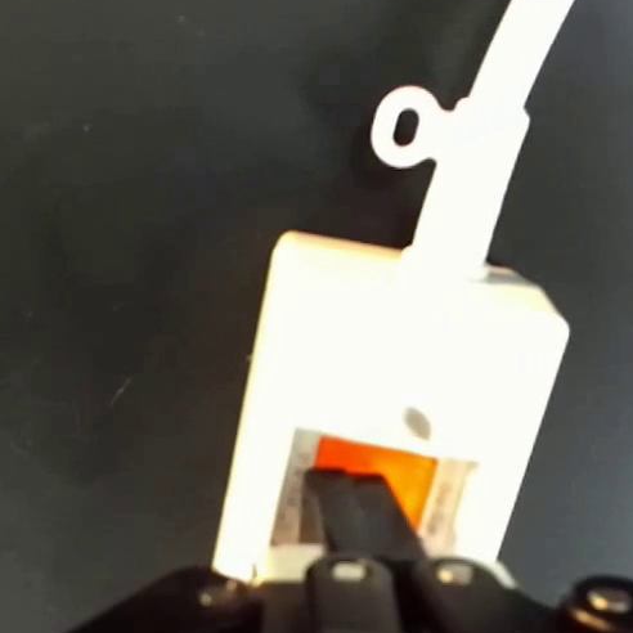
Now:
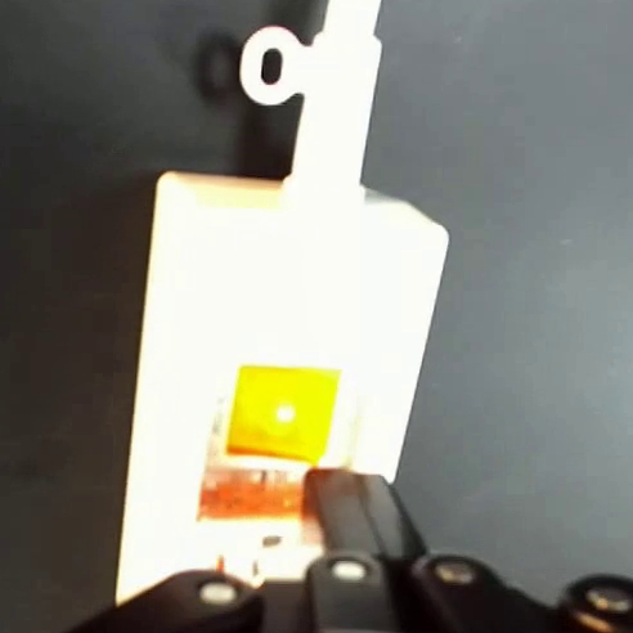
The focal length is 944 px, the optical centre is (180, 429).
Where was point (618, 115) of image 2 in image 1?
out of view
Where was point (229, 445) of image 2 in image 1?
hidden
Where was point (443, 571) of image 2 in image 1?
on the gripper
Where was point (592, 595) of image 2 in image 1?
on the gripper
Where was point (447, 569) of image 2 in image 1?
on the gripper
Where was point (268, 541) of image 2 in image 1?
out of view
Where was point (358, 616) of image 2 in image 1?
on the gripper
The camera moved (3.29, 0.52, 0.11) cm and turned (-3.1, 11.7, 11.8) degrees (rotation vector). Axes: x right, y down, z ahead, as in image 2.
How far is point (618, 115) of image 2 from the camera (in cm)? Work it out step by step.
Same point in image 1: out of view, so can't triangulate
Depth by eye ≈ 21.0 cm
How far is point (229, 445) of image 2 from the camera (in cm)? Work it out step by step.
Same point in image 1: hidden, so can't triangulate
Depth by eye ≈ 18.4 cm
